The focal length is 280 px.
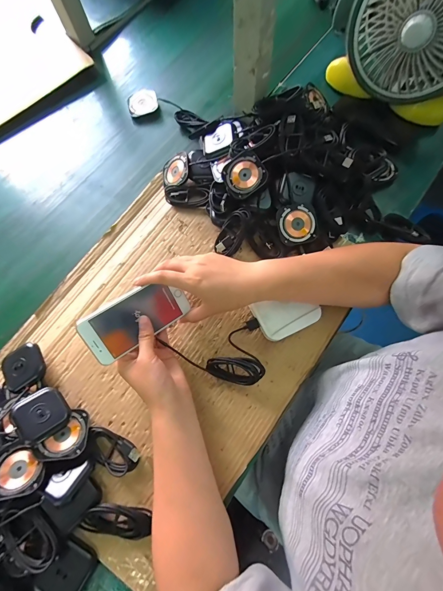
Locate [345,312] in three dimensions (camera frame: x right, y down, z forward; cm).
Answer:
(17.9, 2.5, 40.9)

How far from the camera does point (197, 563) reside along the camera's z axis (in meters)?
0.29

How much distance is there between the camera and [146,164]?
535 mm

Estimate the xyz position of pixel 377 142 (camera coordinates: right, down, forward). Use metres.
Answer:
(0.276, -0.270, 0.501)

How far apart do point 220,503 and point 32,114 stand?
0.76 metres

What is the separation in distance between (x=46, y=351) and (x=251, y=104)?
498 millimetres

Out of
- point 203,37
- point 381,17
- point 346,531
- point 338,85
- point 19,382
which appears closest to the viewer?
point 346,531

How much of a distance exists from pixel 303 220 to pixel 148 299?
10.21 inches

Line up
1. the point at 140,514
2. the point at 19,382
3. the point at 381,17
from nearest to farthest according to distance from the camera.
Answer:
the point at 140,514, the point at 19,382, the point at 381,17

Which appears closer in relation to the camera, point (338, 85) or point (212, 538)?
point (212, 538)

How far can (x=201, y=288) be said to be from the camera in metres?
0.35

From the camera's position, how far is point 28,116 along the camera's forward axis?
0.57 m

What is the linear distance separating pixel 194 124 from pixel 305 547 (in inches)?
24.88

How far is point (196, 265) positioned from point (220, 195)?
0.15 metres

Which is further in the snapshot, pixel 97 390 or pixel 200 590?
pixel 97 390

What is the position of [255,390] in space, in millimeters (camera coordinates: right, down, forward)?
(48, 134, 398)

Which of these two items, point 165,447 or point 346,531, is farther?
point 165,447

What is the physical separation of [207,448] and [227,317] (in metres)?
0.18

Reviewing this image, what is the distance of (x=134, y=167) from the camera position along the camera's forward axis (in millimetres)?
533

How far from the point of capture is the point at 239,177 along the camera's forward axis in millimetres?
427

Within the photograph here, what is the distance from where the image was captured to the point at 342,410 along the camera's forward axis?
0.32m

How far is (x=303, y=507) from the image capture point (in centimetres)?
26.8

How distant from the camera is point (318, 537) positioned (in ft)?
0.79
